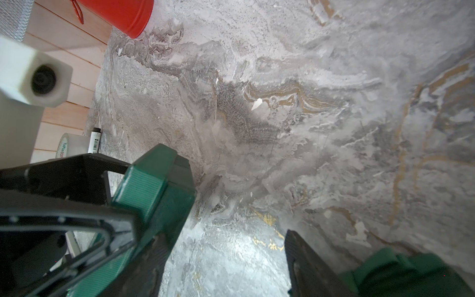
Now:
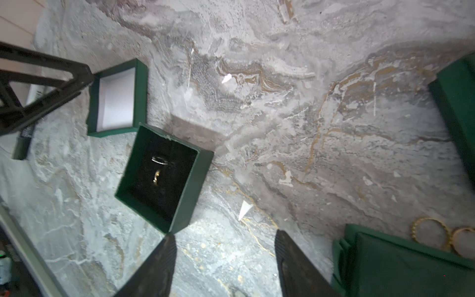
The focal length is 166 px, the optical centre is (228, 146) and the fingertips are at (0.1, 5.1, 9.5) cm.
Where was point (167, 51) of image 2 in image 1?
[192, 85]
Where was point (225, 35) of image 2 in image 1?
[250, 56]
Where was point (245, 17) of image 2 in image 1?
[271, 31]
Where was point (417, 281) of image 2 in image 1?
out of view
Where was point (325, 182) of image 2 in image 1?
[432, 244]
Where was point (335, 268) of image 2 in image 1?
out of view
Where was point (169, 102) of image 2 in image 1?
[198, 137]
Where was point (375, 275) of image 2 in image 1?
out of view
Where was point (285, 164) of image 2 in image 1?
[353, 211]
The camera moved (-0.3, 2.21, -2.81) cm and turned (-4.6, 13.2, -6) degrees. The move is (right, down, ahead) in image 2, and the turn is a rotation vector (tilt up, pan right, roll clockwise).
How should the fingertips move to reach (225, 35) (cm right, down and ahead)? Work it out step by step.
Match in image 1: (250, 56)
Lens distortion: small
Corrected for the turn = (250, 56) rotated by (4.6, -13.2, 6) degrees = (222, 40)
Parallax in y = 40 - 35 = 5 px, too small to triangulate
Depth by eye ~ 19.6 cm
Right of the camera ~ -0.3 cm
Down from the camera ~ -12.2 cm
Offset = (right, down, depth) - fingertips = (-0.3, -12.2, 19.6) - (0.1, 5.1, 9.5) = (-0.4, -17.3, 10.1) cm
Between the fingers? no
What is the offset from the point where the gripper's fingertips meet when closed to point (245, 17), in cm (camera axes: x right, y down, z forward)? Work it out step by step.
Match in image 1: (271, 31)
Lens distortion: small
Corrected for the turn = (271, 31) rotated by (4.6, -13.2, 6) degrees = (246, 19)
Parallax in y = 19 - 17 = 2 px, too small to triangulate
Depth by eye ~ 19.0 cm
Right of the camera ~ 2.1 cm
Down from the camera ~ -13.8 cm
Offset = (right, down, depth) - fingertips = (2.1, -13.8, 19.0) - (0.1, 5.1, 9.5) = (2.0, -18.9, 9.5) cm
Between the fingers? no
